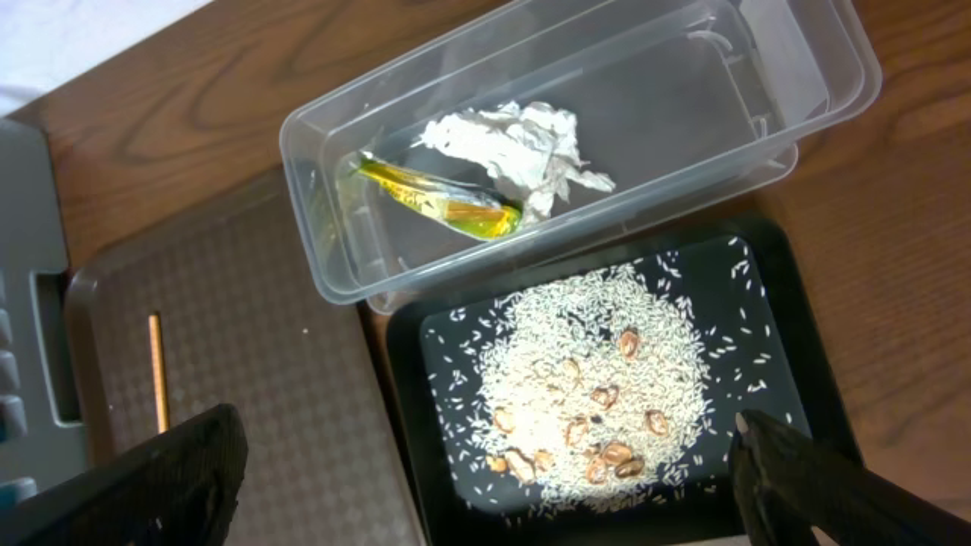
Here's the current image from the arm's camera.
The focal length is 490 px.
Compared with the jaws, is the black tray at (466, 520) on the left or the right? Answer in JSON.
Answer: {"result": "left"}
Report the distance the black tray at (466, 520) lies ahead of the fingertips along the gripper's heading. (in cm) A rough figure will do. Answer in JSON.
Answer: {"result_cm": 19}
